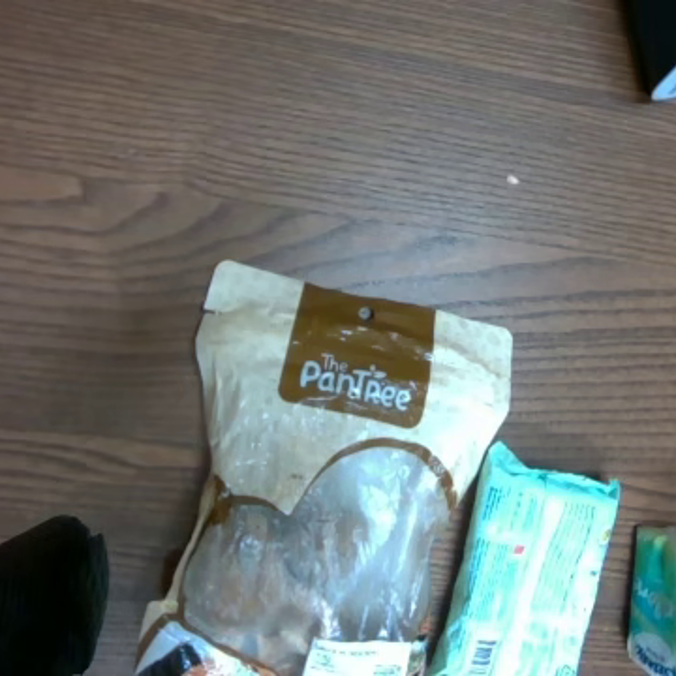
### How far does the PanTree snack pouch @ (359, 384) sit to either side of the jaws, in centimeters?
Probably 1.4 centimeters to the left.

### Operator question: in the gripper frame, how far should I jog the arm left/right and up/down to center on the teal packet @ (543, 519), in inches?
It's 3.1 inches to the right and 5.6 inches down.

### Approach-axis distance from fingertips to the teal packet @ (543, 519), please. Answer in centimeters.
Still 16.3 centimeters.

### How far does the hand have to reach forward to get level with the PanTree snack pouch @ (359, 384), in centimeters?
17.8 centimeters along the approach axis.

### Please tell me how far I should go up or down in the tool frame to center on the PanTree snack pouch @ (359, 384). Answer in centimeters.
It's 7.3 centimeters down.

